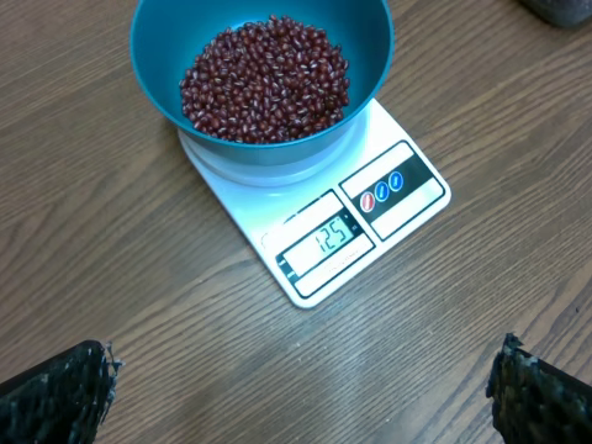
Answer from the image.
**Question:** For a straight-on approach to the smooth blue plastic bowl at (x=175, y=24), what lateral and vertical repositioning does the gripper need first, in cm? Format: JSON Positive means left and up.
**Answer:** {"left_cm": 9.3, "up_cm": 7.5}

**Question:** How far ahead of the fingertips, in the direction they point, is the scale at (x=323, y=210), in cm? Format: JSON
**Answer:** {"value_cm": 20.6}

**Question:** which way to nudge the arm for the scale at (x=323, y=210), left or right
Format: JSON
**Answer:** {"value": "right"}

